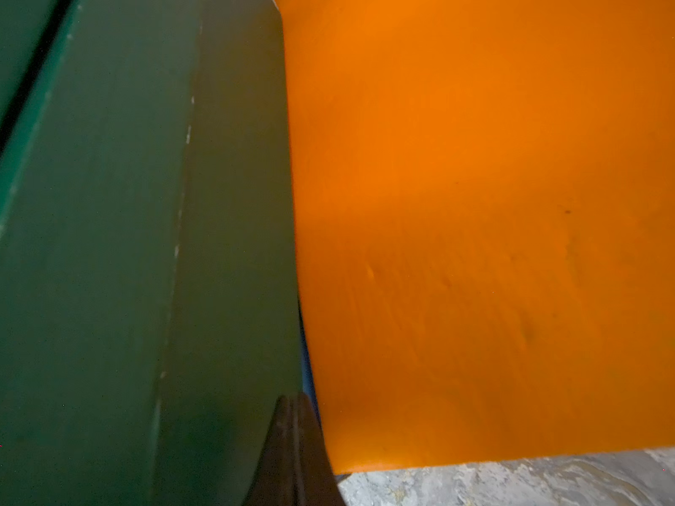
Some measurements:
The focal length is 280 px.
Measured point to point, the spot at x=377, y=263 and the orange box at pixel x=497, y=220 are 5.2 cm apart.
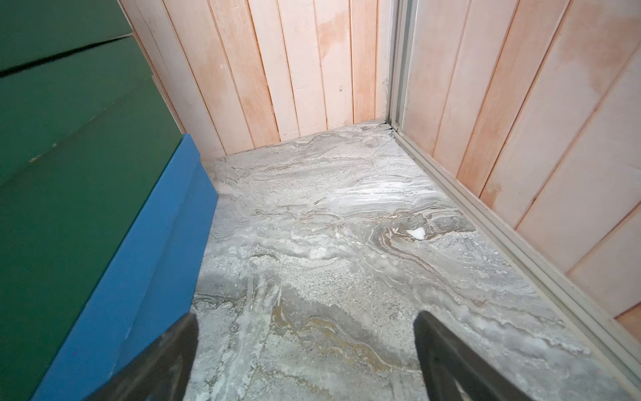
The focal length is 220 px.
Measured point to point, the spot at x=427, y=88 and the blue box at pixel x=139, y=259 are 52.6 cm apart.
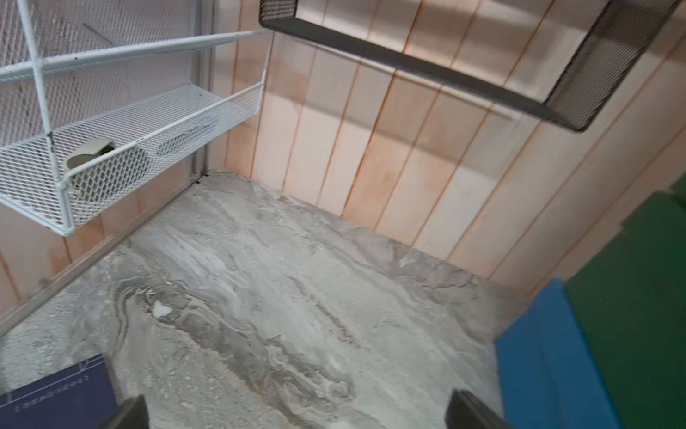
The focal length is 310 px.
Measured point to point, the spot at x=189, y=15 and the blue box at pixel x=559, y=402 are 58.3 cm apart.
